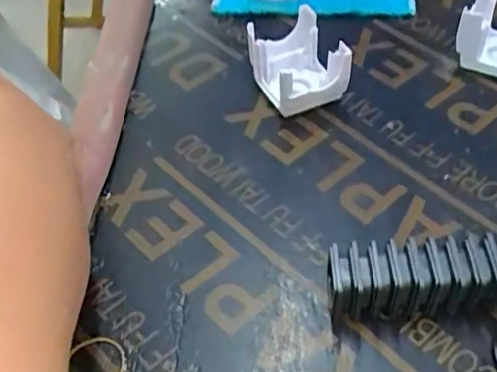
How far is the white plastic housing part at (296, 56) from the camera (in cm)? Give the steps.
Endpoints: (300, 5), (331, 102)
Actual span: about 6.3 cm
Span in pixels = sqrt((331 - 300)^2 + (102 - 5)^2) = 102 px
Focal length: about 580 px
Depth = focal length * actual span / span in pixels = 580 * 6.3 / 102 = 35.8 cm
